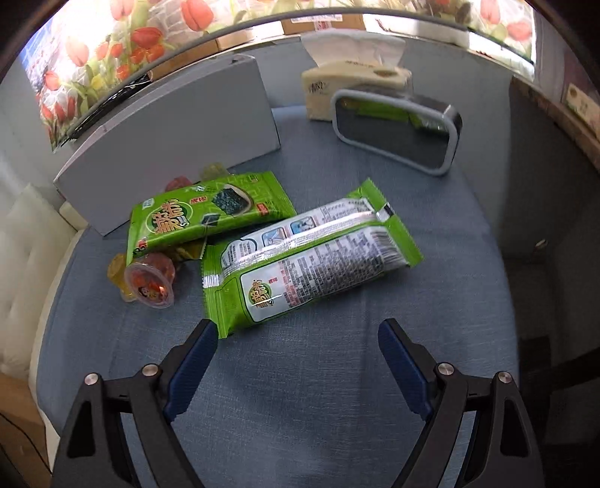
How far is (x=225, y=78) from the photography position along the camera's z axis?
168 mm

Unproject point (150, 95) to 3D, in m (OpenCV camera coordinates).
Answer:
(-0.256, -0.289, 0.269)

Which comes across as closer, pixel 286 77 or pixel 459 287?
pixel 459 287

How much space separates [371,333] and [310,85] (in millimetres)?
293

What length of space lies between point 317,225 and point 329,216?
1.1 centimetres

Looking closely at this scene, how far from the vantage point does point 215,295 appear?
0.511ft

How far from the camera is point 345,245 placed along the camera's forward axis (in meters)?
0.145

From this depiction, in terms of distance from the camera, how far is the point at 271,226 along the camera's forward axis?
0.169 m

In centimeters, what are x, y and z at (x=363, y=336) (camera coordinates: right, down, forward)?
(4.2, 4.7, 13.2)

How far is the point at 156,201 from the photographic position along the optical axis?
181 mm

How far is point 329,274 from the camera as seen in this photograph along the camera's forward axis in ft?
0.456

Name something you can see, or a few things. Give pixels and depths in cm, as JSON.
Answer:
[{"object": "tissue box", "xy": [351, 82], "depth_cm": 21.1}, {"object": "grey-rimmed dark container", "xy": [397, 131], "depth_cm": 18.3}, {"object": "blue tablecloth", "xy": [300, 375], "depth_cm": 12.7}]

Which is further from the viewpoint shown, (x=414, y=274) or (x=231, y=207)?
(x=231, y=207)

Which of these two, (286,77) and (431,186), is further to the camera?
(286,77)

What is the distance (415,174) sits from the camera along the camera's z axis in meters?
0.197

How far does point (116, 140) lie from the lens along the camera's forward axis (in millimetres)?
166

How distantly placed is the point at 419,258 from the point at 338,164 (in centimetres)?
13.5

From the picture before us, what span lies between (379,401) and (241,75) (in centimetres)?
29.1
